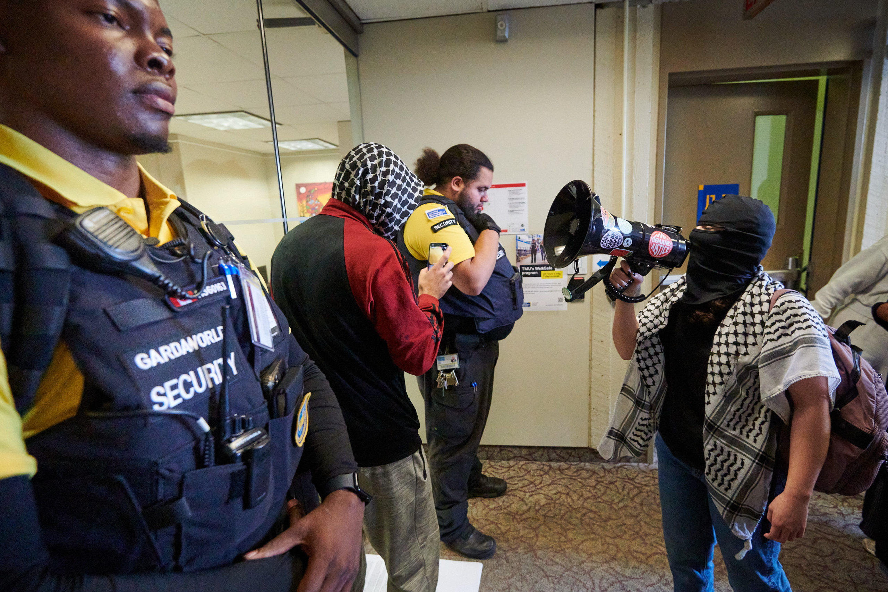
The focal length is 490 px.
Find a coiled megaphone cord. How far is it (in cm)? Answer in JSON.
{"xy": [628, 298], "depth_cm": 115.6}
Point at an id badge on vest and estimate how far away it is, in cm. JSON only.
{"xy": [257, 311], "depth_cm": 68.4}
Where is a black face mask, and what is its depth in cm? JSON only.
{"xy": [727, 248], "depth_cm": 100.5}
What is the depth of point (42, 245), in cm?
50.3
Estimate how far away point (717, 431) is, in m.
0.998
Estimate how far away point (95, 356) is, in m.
0.515
